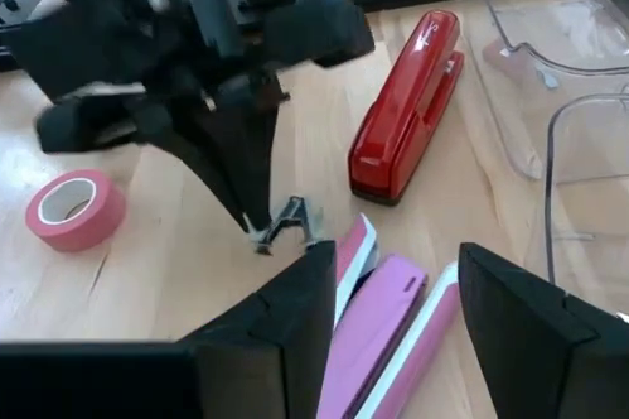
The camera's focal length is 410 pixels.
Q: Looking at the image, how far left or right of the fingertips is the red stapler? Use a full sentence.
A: Seen from the wrist camera, the red stapler is offset from the fingertips by 2.2 cm to the right.
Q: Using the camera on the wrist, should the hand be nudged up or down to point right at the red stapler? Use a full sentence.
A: Seen from the hand camera, aiming at the red stapler calls for a shift up.
